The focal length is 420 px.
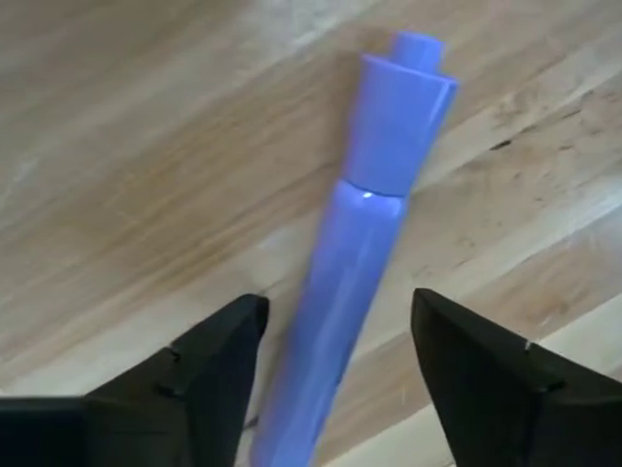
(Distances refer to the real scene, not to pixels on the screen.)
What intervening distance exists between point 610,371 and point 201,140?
0.17 metres

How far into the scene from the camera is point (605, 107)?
0.337 ft

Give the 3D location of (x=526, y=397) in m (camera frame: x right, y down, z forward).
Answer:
(0.031, 0.024, 0.061)

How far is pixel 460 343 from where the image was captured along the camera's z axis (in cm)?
8.0

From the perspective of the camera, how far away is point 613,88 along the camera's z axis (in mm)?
101

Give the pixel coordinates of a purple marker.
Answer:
(362,247)

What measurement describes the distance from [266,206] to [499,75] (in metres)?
0.06

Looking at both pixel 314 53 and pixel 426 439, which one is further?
pixel 426 439

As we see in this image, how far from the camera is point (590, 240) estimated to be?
12.1cm

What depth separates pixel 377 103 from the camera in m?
0.08

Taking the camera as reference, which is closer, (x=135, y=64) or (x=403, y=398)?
(x=135, y=64)

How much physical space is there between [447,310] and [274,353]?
0.04m

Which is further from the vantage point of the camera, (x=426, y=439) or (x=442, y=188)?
(x=426, y=439)

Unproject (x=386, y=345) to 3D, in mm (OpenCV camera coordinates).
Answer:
(20, 30, 113)

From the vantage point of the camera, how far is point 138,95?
0.07 m

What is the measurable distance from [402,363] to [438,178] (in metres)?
0.05

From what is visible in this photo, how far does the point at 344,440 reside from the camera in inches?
4.97

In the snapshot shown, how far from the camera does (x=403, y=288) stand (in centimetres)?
10.8
